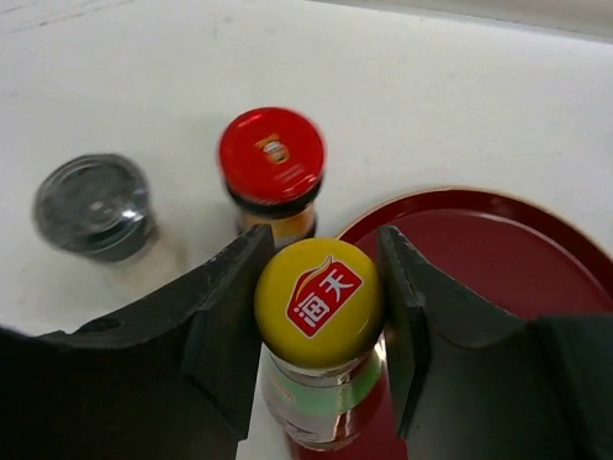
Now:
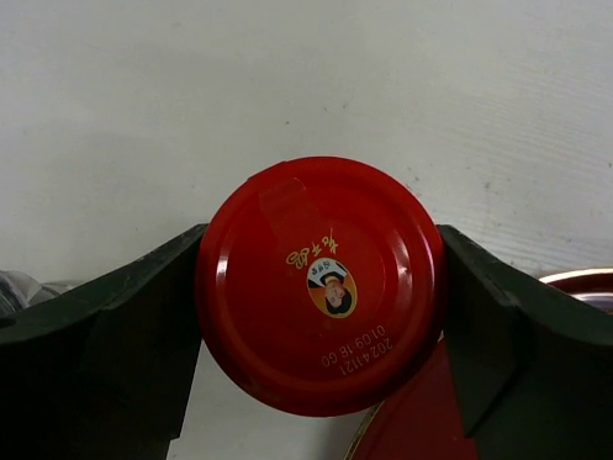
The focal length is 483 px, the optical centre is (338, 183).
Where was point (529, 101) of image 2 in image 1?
[386, 113]
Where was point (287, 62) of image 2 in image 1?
[240, 104]
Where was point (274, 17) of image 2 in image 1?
[229, 81]
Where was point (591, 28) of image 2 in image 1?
[418, 72]
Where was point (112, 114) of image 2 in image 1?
[133, 141]
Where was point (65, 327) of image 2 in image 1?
on the gripper
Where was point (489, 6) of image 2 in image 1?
[357, 65]
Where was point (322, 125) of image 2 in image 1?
hidden
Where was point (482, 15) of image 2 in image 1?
[354, 70]
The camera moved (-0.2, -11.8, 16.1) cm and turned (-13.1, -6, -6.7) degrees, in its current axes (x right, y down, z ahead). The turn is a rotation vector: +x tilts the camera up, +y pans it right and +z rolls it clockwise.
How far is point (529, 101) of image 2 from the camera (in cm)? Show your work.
In image 1: (386, 113)
Lens distortion: small
With the camera's turn undone = (386, 113) rotated by (13.1, 6, 6.7) degrees = (458, 2)
Parallax in y = 2 − 101 = -99 px
Pixels from centre = 2 − 183 = -181 px
Depth = (focal length × move down − pixels from centre × move ahead) ÷ parallax = (483 × (-11.8) − (-181) × 16.1) ÷ (-99) = (-5699.4 − (-2914.1)) ÷ (-99) = -2785.3 ÷ (-99) = 28.1 cm
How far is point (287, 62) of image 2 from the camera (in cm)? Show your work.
In image 1: (240, 104)
Lens distortion: small
With the camera's turn undone = (240, 104) rotated by (13.1, 6, 6.7) degrees = (304, -22)
Parallax in y = -22 − 62 = -84 px
Pixels from centre = -22 − 183 = -205 px
Depth = (focal length × move down − pixels from centre × move ahead) ÷ parallax = (483 × (-11.8) − (-205) × 16.1) ÷ (-84) = (-5699.4 − (-3300.5)) ÷ (-84) = -2398.9 ÷ (-84) = 28.6 cm
